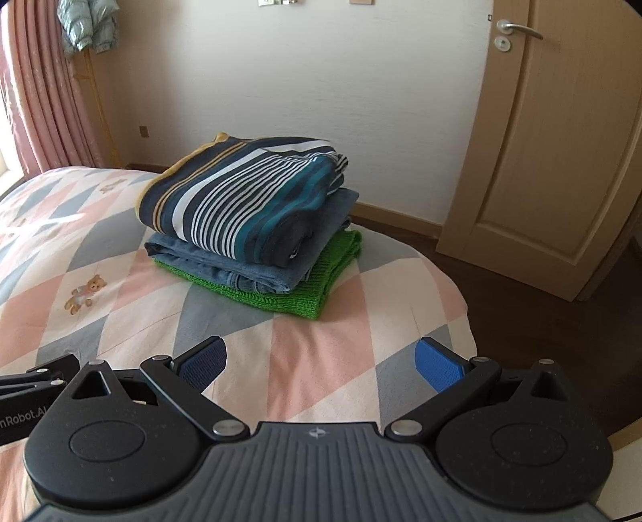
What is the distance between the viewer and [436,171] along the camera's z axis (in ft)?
3.75

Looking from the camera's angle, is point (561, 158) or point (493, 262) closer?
point (561, 158)

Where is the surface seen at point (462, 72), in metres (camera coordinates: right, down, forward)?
(0.517, -0.731, 0.823)

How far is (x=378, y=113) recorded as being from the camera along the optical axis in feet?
3.51

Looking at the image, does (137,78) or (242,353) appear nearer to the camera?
(242,353)

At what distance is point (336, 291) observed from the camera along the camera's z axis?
39.8cm

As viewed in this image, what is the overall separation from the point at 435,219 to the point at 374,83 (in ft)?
2.16

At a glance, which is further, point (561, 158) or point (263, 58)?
point (263, 58)

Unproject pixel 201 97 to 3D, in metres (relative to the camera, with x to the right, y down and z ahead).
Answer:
(-0.607, -0.896, 1.250)

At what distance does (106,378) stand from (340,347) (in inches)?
11.37

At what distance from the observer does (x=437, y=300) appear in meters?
0.40

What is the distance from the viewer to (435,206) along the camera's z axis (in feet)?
4.11

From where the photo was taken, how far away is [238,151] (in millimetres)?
411

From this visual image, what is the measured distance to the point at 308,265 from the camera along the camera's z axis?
1.083ft

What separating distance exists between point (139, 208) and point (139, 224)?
159mm

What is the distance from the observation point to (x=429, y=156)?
3.650 feet

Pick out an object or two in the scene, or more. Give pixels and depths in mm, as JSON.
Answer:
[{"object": "wooden door", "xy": [554, 161], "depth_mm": 784}, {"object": "green knit", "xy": [281, 299], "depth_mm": 363}]

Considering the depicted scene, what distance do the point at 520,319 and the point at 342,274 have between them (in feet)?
3.35
